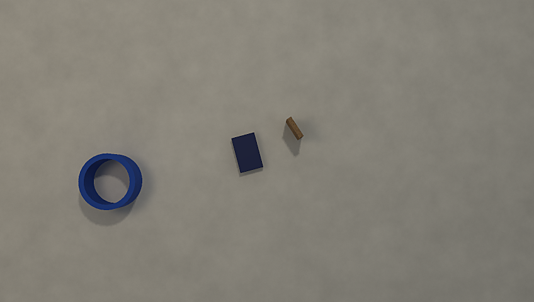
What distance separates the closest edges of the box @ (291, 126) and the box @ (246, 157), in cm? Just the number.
6
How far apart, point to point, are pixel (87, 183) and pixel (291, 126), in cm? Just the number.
36
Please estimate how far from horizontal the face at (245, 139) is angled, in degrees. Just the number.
0
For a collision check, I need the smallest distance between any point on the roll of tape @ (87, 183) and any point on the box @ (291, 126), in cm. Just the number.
27
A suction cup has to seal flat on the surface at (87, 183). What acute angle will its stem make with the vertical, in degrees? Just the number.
90
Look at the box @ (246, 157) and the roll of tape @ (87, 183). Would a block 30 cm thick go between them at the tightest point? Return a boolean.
false
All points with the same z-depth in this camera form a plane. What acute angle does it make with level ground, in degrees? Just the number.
2
